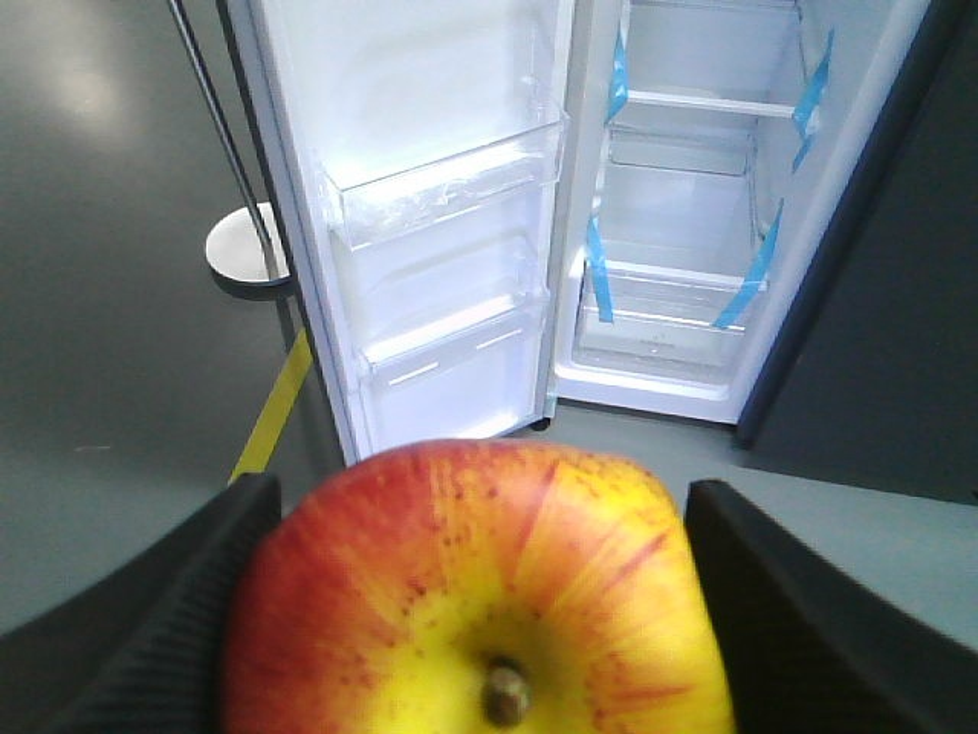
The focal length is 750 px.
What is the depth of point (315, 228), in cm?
82.7
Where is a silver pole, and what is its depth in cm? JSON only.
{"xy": [269, 259], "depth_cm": 175.1}
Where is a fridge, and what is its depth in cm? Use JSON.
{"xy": [541, 202], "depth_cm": 97.1}
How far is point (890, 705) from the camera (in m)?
0.064
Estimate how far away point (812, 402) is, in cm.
124.7
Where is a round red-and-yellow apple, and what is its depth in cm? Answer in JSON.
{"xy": [460, 587], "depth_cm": 9.1}
